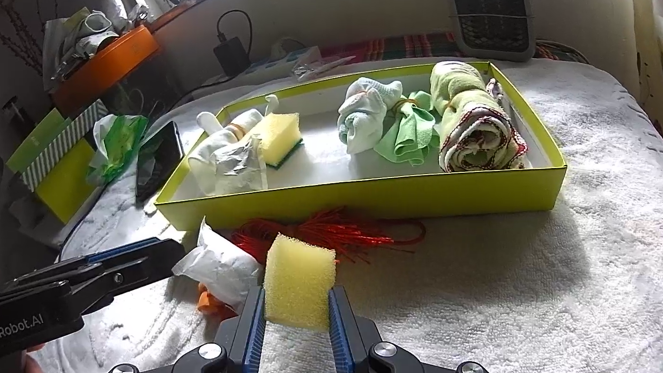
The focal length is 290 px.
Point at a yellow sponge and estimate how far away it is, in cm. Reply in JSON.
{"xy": [299, 276], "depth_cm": 11.3}
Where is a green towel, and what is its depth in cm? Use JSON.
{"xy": [407, 142], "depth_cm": 17.2}
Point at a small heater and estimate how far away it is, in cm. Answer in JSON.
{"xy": [490, 9], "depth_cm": 21.7}
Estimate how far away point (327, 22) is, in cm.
44.5
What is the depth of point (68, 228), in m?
0.404
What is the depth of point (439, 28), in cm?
38.0
